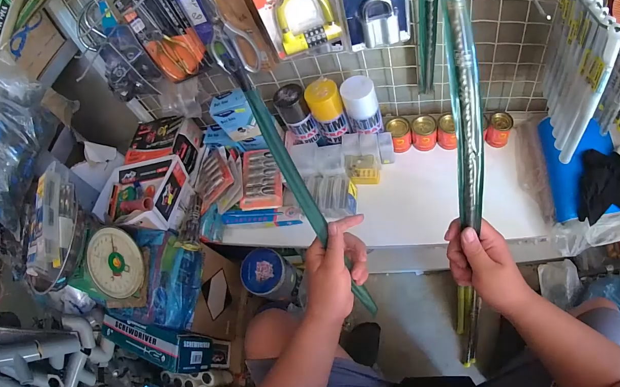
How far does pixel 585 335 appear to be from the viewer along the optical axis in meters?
0.242

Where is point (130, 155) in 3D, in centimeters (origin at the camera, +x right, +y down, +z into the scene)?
(-48.4, -9.2, 73.5)

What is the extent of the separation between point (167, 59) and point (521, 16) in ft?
2.180

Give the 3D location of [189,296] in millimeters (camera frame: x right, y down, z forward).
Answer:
(-271, 222, 626)

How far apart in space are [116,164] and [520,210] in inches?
38.54

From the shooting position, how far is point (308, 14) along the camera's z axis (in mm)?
378

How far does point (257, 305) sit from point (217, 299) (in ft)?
0.472

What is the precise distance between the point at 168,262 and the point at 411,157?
0.580m

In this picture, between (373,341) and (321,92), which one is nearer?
(321,92)

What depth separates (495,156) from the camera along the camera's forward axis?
605 millimetres

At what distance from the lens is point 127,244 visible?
1.837 ft

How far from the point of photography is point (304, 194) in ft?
1.297

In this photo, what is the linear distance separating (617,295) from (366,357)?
0.687 m

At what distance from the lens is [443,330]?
78.3 centimetres

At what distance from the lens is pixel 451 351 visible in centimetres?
75.2

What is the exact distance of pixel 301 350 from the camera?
38.4cm

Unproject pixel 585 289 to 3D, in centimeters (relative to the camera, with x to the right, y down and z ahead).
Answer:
(65.8, 25.6, 52.2)

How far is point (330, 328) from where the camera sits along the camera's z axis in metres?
0.394

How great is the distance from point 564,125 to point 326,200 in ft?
1.545
